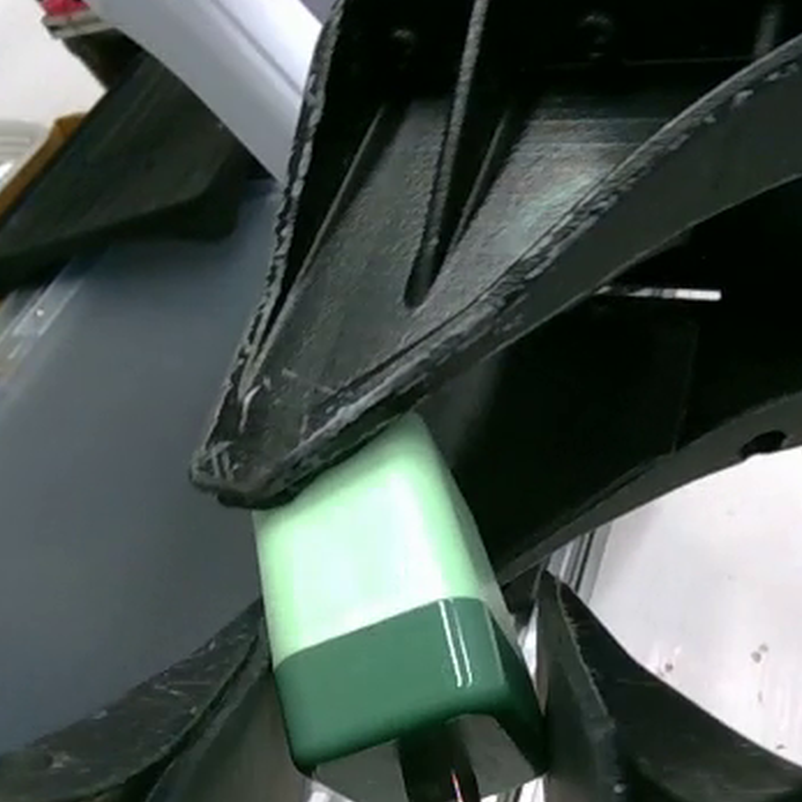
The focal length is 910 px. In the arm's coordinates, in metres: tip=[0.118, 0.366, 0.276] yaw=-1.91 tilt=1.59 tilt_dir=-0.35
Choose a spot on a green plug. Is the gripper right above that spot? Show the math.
Green plug: pixel (403, 673)
Where the gripper would land: (426, 595)
Gap right in the image ≈ 0.008 m, after correcting for the viewing angle (in raw pixels, the point is left of the landing spot)
Gap up in the image ≈ -0.033 m
Image right, in the arm's axes = (cos(yaw), sin(yaw)) = (cos(-1.91), sin(-1.91)) = (-0.333, -0.943)
Image up, in the arm's axes = (-sin(yaw), cos(yaw)) = (0.943, -0.333)
Move = gap right × image right + gap up × image up = 0.008 × (-0.333, -0.943) + (-0.033) × (0.943, -0.333) = (-0.034, 0.003) m
New position = tip + move = (0.118, 0.366) + (-0.034, 0.003) = (0.084, 0.369) m
Length of the move = √((-0.034)² + 0.003²) = 0.034 m
Lined up (within 0.02 m)? 0.034 ≥ 0.02, so no
